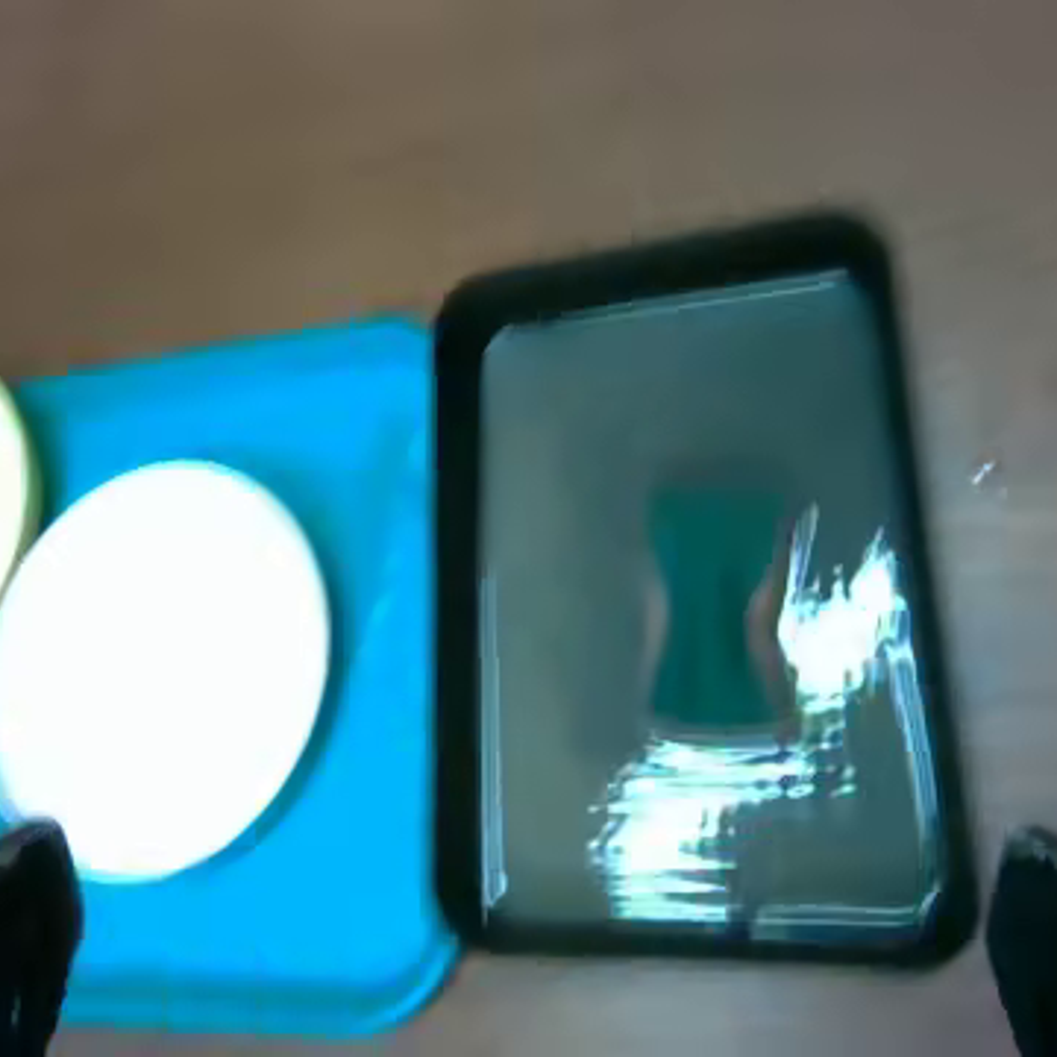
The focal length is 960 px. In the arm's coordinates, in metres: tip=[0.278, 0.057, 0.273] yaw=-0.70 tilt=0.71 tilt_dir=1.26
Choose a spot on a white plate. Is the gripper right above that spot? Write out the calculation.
White plate: at (157, 650)
Spot straight below the gripper: (761, 777)
Error right in the picture ≈ -0.277 m
Error up in the picture ≈ 0.053 m
Picture right, in the arm's axes = (cos(yaw), sin(yaw)) = (cos(-0.70), sin(-0.70)) = (0.765, -0.644)
Picture up, in the arm's axes = (-sin(yaw), cos(yaw)) = (0.644, 0.765)
Move = error right × picture right + error up × picture up = -0.277 × (0.765, -0.644) + 0.053 × (0.644, 0.765) = (-0.178, 0.219) m
Target = tip + move = (0.278, 0.057) + (-0.178, 0.219) = (0.100, 0.276) m
Length of the move = √((-0.178)² + 0.219²) = 0.282 m
Lined up (within 0.02 m)? 0.282 ≥ 0.02, so no
